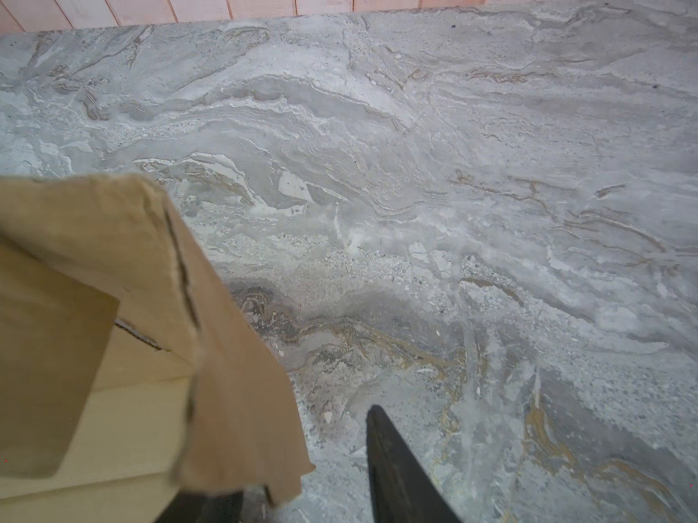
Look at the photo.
- In this picture, how far from the camera is the spot at pixel (526, 339), in m? Roughly is fine. Answer in a sentence.
- From the viewpoint of this photo, the spot at pixel (526, 339) is 0.21 m away.
- closer one? the spot at pixel (532, 20) / the spot at pixel (229, 198)
Answer in a sentence.
- Between the spot at pixel (532, 20) and the spot at pixel (229, 198), the one that comes first in depth is the spot at pixel (229, 198).
- how far between the spot at pixel (526, 339) and the spot at pixel (442, 338)
Use m. Roughly is fine. Answer in a sentence.
- A straight line from the spot at pixel (526, 339) to the spot at pixel (442, 338) would be 0.05 m long.
- distance the spot at pixel (532, 20) and the spot at pixel (229, 198)
Use m. Roughly is fine. Answer in a sentence.
- Taking depth into account, the spot at pixel (532, 20) and the spot at pixel (229, 198) are 0.34 m apart.
- Between the spot at pixel (643, 402) and the spot at pixel (361, 23), how much farther out is the latter, in m? Roughly is fine. Answer in a sentence.
- The distance from the camera to the spot at pixel (361, 23) minus the distance to the spot at pixel (643, 402) comes out to 0.12 m.
- Let me know the depth of the spot at pixel (341, 278). Use m. Roughly is fine. Answer in a sentence.
- The camera sees the spot at pixel (341, 278) at a depth of 0.21 m.
